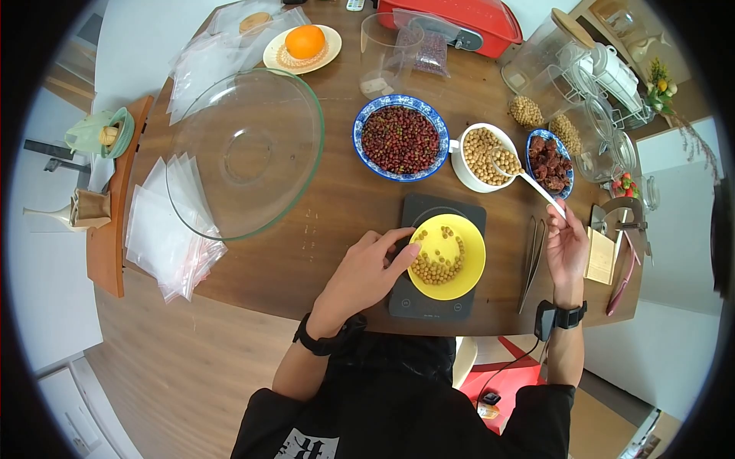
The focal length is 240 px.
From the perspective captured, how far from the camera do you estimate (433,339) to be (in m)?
0.444

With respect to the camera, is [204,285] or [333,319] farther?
[204,285]

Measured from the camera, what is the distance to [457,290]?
324mm

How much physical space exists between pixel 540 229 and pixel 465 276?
204 mm

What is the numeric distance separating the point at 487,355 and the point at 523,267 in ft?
3.445

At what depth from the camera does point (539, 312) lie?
11.53 inches

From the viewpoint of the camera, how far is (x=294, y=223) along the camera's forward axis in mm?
357

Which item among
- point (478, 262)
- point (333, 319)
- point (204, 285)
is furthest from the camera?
point (204, 285)

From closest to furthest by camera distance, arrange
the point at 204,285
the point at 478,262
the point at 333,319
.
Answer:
the point at 333,319 → the point at 478,262 → the point at 204,285

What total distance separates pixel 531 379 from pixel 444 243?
846mm

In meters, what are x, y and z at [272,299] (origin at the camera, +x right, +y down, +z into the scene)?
(-0.163, 0.100, 0.356)

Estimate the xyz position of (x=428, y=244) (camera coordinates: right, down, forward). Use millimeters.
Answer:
(85, 8, 349)

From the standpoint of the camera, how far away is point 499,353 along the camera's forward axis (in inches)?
44.52

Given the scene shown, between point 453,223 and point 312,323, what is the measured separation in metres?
0.248

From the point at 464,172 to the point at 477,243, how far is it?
0.111m

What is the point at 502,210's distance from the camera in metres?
0.377

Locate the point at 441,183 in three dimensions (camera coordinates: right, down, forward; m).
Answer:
(0.117, -0.093, 0.377)

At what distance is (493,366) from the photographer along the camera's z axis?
2.026ft

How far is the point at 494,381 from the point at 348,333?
0.771m

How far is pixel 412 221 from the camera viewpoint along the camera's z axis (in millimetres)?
351

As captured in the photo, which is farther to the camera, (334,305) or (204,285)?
(204,285)

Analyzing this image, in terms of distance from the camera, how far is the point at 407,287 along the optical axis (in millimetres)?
350
